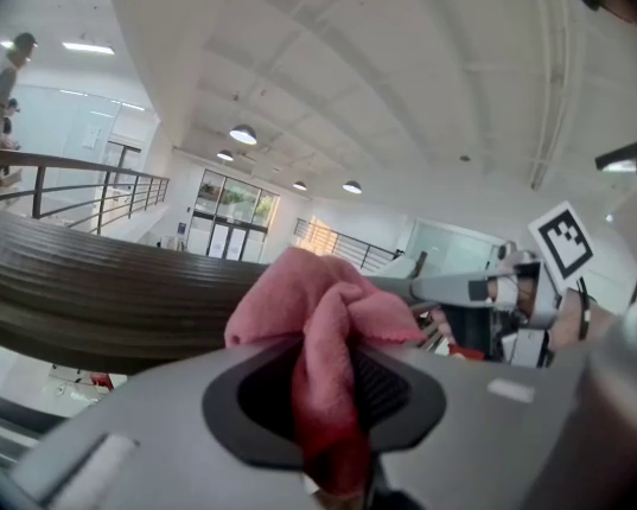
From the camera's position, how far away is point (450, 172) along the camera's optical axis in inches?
145.81

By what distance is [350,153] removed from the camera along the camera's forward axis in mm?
5079

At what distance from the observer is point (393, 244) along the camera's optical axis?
16.727ft

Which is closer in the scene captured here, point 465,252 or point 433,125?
point 433,125

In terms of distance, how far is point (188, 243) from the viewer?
20.281 feet

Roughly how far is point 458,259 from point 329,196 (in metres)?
5.086

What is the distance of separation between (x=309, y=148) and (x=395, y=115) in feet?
10.811

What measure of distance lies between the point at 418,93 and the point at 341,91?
4.776 ft

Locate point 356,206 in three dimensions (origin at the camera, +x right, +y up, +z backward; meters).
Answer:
(1.342, 1.688, -6.056)

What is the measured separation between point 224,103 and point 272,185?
4.185 m

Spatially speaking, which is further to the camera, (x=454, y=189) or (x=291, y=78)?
(x=454, y=189)

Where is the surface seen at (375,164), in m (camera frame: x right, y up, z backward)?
(1.884, 2.961, -5.284)

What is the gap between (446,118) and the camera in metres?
2.308

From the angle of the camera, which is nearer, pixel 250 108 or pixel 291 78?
pixel 291 78

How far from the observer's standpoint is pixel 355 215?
6096 millimetres

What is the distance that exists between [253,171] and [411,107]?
474.6 cm

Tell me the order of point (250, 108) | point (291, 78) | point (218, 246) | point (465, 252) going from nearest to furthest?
point (291, 78) → point (250, 108) → point (465, 252) → point (218, 246)

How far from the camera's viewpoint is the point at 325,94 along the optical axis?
2839mm

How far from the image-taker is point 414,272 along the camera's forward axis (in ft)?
14.225

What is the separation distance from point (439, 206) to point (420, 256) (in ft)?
4.522

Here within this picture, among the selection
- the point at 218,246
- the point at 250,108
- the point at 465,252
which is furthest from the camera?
the point at 218,246

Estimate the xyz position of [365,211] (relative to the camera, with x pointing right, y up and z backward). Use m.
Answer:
(1.602, 1.451, -5.777)

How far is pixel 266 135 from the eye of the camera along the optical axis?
16.344ft
